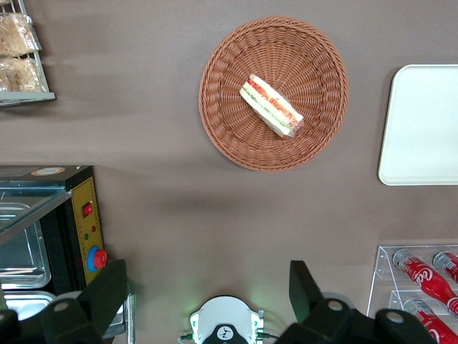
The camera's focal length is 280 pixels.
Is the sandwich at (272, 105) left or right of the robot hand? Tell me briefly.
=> Right, as far as I can tell.
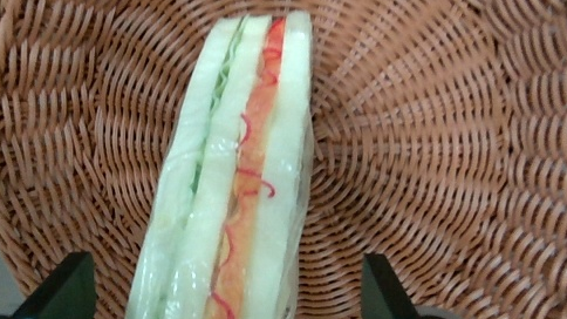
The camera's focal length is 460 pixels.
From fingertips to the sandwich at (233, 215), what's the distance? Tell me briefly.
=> Looks like 1.9cm.
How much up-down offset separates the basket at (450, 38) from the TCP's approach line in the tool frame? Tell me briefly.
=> Should be 7.9cm up.
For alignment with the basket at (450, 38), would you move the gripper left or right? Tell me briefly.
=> I'd say right.
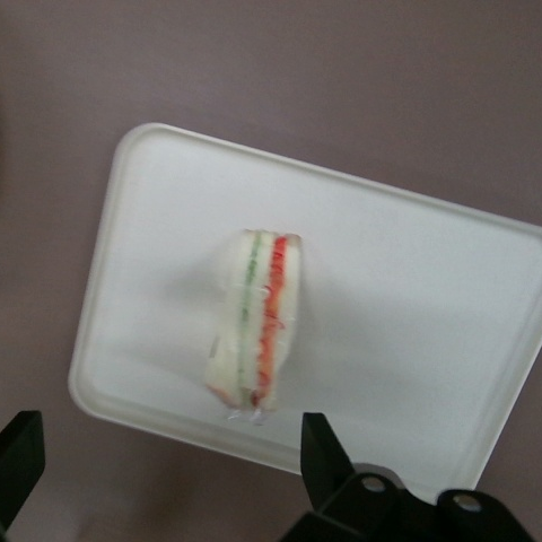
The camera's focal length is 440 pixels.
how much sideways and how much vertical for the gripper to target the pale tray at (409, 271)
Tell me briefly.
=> 17.9cm right and 2.3cm up should do it.
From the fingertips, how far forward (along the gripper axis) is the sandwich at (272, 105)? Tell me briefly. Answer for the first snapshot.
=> About 37.5cm.
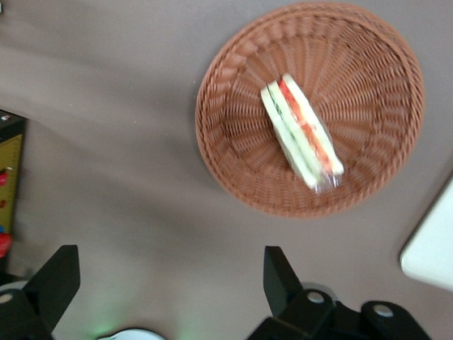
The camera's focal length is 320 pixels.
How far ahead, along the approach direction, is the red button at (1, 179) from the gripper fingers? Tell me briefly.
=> 31.3cm from the fingertips.
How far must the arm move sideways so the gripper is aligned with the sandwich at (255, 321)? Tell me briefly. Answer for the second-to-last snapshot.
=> 4.7cm right, approximately.
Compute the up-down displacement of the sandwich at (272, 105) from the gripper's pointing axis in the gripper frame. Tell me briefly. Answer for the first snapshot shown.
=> 12.1cm up.
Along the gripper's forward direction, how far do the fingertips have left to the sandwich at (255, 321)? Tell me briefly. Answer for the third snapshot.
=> Estimated 15.3cm.
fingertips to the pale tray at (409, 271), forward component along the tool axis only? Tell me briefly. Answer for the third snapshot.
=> 20.3cm more.
